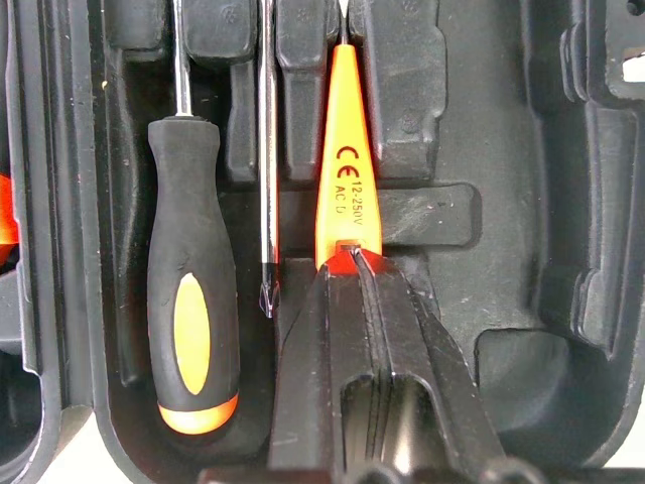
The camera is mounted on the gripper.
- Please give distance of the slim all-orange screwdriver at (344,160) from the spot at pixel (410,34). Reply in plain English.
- The vector from the slim all-orange screwdriver at (344,160) to the spot at pixel (410,34) has a length of 3.4 centimetres.
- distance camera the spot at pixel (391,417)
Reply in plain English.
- The range from the camera to the spot at pixel (391,417) is 6.3 centimetres.
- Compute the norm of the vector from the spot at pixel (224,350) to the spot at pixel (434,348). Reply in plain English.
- The spot at pixel (224,350) and the spot at pixel (434,348) are 5.6 centimetres apart.
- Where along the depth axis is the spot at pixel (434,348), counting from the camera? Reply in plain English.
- From the viewpoint of this photo, the spot at pixel (434,348) is 6.5 centimetres away.
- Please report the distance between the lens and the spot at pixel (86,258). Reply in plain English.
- The distance from the camera to the spot at pixel (86,258) comes out to 8.9 centimetres.
